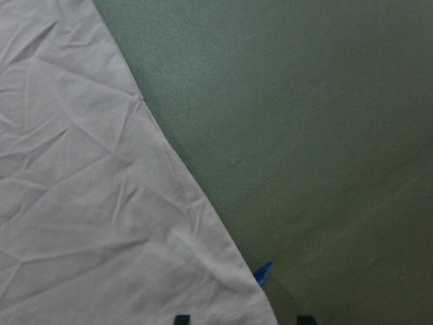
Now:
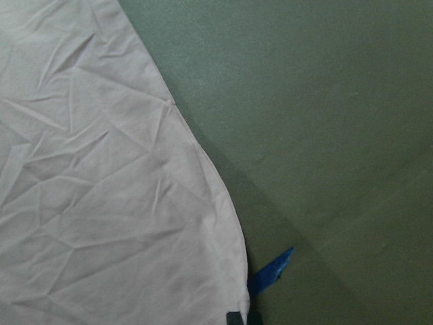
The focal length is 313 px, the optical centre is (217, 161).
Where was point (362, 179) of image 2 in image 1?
[348, 186]
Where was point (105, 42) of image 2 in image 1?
[69, 31]
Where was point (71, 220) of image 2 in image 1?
[19, 229]
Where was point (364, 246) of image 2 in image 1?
[350, 261]
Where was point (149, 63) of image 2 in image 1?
[116, 54]
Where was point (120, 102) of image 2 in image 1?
[82, 97]
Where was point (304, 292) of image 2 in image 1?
[284, 314]
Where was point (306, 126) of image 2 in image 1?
[287, 127]
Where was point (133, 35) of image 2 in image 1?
[100, 24]
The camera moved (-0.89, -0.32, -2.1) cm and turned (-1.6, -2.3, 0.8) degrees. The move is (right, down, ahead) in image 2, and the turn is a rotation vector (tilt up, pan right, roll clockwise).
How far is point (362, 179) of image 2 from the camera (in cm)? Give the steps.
In image 1: (348, 186)
Lens distortion: small
With the camera's turn undone = (348, 186) rotated by (1.6, 2.3, -0.8) degrees = (363, 176)
Disparity in y = 176 - 179 = -3 px, too small to triangulate
Depth by eye ≈ 18.6 cm
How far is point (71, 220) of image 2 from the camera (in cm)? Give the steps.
In image 1: (19, 229)
Lens distortion: small
With the camera's turn undone = (19, 229) rotated by (1.6, 2.3, -0.8) degrees = (38, 221)
Disparity in x = 38 - 71 = -33 px
Pixels from centre = 38 - 217 = -179 px
Depth = (focal length · move right - pixels from centre · move ahead) / disparity = (313 · (-0.89) - (-179) · (-2.1)) / (-33) = (-278.57 - 375.9) / (-33) = -654.47 / (-33) = 19.8 cm
